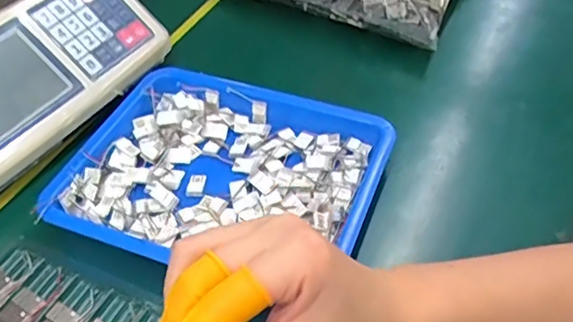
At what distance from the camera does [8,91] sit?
42.1cm

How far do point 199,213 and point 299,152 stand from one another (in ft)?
0.301

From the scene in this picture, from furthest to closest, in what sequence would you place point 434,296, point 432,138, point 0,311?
point 432,138
point 0,311
point 434,296

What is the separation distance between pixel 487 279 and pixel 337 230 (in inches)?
4.69

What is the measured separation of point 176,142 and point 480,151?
0.244m

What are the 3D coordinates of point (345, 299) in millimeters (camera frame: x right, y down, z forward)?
(25, 59, 236)

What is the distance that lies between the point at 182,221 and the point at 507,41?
1.161ft

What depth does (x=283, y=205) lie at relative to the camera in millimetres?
389

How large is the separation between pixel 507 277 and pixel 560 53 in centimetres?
31.4

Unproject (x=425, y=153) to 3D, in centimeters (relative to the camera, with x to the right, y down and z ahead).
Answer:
(10.9, -0.6, 43.7)

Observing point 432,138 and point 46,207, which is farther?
point 432,138

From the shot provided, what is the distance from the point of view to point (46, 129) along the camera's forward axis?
42.3cm

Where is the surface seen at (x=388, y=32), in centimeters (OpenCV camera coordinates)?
(9.4, -11.9, 51.8)

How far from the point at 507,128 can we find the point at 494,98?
0.034 metres

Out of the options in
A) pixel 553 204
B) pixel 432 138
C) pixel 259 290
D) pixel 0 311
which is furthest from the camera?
pixel 432 138

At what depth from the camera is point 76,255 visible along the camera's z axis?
0.385 meters

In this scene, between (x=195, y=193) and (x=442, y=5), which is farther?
(x=442, y=5)

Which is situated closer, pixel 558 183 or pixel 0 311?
pixel 0 311

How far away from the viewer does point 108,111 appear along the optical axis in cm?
45.8

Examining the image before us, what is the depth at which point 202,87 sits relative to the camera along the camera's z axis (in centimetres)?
46.2

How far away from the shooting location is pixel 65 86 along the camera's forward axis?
0.442 m

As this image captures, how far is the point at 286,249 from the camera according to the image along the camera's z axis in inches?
8.86

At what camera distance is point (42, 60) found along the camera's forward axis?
0.439 m
